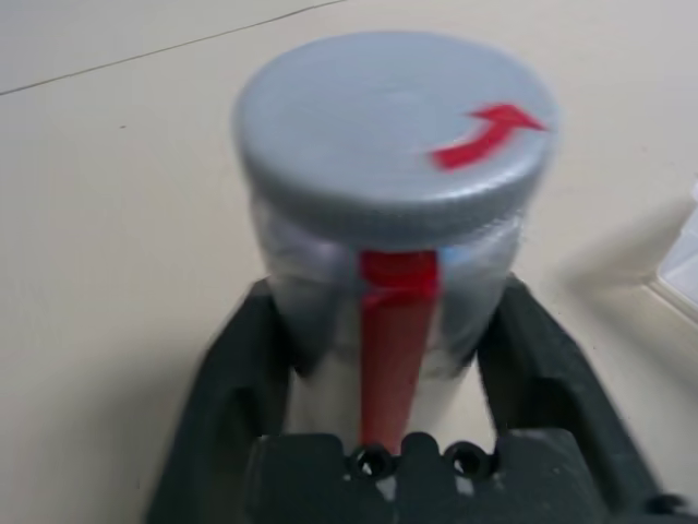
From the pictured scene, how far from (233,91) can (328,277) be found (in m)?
0.261

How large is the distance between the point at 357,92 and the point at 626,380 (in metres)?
0.150

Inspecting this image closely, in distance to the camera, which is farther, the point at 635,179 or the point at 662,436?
the point at 635,179

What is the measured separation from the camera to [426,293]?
6.7 centimetres

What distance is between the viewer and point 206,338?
6.52 inches

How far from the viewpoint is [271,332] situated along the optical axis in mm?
90

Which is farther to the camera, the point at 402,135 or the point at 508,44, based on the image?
the point at 508,44

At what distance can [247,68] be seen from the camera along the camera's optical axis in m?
0.309

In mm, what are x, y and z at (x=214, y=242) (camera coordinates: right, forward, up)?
(-63, 199, 10)

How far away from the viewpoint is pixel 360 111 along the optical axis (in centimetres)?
6.5

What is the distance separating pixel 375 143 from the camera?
0.198ft

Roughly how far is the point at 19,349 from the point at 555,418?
7.29 inches

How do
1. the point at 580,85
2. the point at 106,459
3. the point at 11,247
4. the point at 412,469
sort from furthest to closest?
1. the point at 580,85
2. the point at 11,247
3. the point at 106,459
4. the point at 412,469

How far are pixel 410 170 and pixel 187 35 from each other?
0.365 meters

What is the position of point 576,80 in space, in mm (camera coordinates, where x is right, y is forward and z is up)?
(151, 285, 123)

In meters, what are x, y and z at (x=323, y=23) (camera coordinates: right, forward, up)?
(-0.022, 0.359, 0.202)

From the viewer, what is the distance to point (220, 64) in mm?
313

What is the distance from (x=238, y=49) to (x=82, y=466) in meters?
0.300

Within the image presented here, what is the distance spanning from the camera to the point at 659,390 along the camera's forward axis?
6.02 inches

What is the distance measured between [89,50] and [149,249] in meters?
0.235

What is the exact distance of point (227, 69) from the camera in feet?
1.012

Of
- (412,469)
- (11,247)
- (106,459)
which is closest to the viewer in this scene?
(412,469)

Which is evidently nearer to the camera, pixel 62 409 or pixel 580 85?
pixel 62 409
